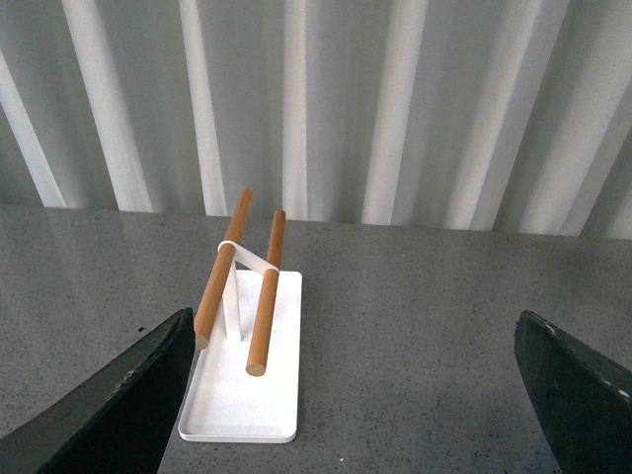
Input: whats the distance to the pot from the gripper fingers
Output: Not in view
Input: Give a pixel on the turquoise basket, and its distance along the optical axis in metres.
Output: No turquoise basket in this image
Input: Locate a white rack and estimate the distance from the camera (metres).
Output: [242, 396], 0.391 meters
